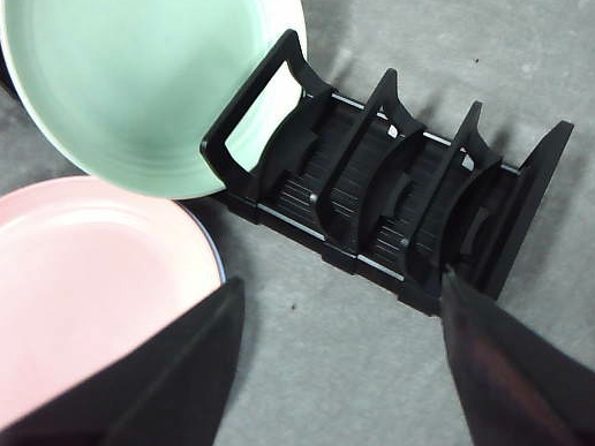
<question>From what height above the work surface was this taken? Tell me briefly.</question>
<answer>The camera is at 0.336 m.</answer>
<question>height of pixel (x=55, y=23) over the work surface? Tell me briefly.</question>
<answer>It's 0.132 m up.</answer>
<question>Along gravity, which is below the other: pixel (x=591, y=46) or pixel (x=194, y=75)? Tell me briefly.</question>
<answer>Pixel (x=591, y=46) is lower.</answer>
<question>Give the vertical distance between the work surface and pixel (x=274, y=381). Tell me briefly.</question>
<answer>It's 0.000 m up.</answer>
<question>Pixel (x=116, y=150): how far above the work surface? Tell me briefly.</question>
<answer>It's 0.079 m up.</answer>
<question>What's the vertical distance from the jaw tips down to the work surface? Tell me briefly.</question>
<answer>The drop is 0.213 m.</answer>
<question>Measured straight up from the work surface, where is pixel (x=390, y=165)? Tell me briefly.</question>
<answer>It's 0.024 m up.</answer>
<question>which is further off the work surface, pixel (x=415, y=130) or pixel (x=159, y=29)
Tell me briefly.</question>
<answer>Pixel (x=159, y=29) is higher.</answer>
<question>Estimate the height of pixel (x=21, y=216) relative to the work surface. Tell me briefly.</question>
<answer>It's 0.021 m up.</answer>
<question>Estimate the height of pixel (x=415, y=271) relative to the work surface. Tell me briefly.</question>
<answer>Its height is 0.038 m.</answer>
